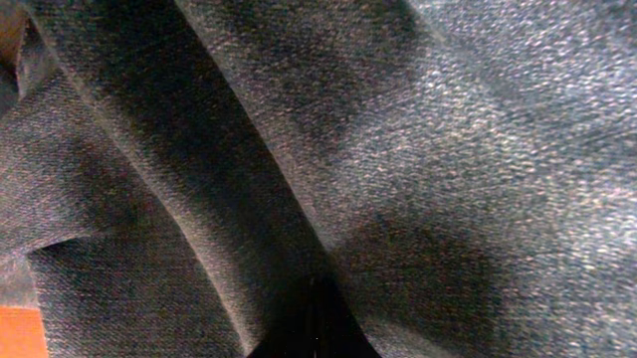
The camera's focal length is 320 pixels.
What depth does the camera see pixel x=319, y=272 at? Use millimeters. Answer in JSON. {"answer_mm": 94}
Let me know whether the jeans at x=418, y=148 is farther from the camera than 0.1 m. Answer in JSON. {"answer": false}
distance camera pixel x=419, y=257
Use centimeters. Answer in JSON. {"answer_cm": 8}
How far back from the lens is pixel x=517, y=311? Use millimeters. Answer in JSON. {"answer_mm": 75}
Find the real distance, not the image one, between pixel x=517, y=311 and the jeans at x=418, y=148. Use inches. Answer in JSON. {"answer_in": 2}
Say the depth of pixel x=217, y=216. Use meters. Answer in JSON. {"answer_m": 0.09}
